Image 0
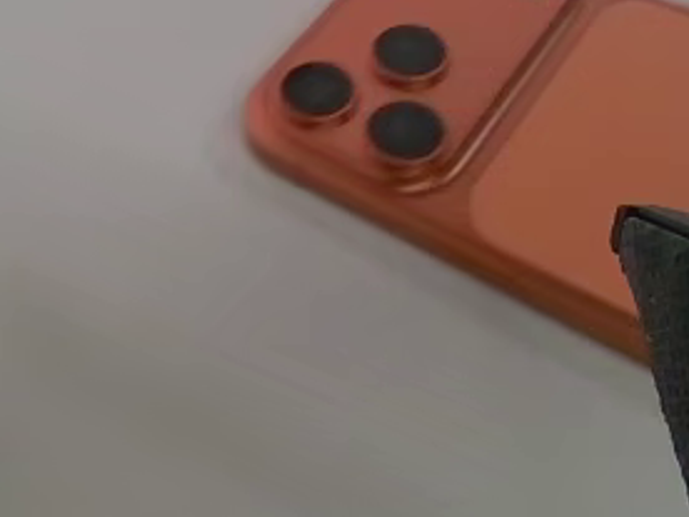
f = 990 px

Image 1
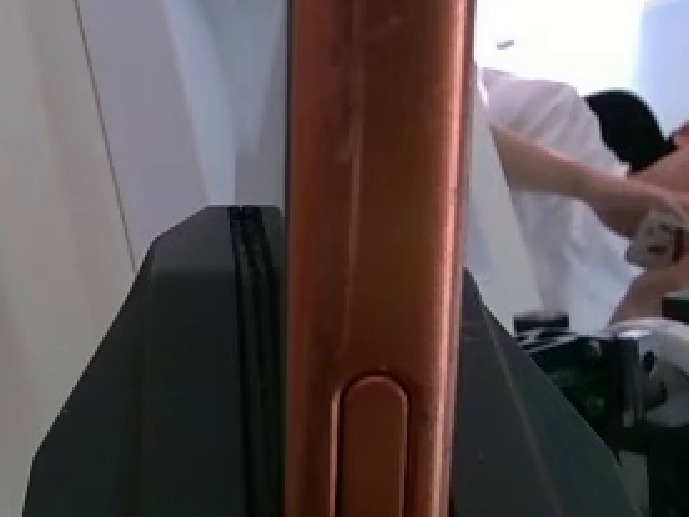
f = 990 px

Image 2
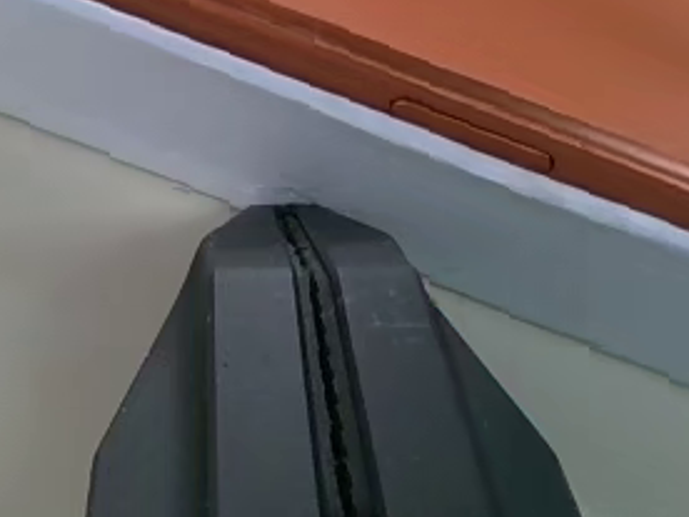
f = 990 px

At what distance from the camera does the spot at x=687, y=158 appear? 0.098 m or so.
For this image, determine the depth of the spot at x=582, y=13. That's 0.103 m.
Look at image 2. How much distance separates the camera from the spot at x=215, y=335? 0.069 m.
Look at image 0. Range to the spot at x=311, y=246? It's about 0.191 m away.
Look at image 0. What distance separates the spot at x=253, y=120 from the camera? Looks like 0.188 m.
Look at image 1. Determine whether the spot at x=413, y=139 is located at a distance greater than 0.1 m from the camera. No.
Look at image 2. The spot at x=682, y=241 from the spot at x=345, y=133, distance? About 0.031 m.
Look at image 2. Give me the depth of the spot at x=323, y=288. Depth: 0.078 m.
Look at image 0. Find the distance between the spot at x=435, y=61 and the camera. Roughly 0.189 m.
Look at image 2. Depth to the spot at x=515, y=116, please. Its depth is about 0.093 m.
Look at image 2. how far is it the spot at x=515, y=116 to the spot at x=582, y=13 It's about 0.018 m.
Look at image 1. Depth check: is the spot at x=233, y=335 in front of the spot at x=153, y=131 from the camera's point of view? Yes.
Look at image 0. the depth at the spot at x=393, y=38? Somewhere near 0.192 m.
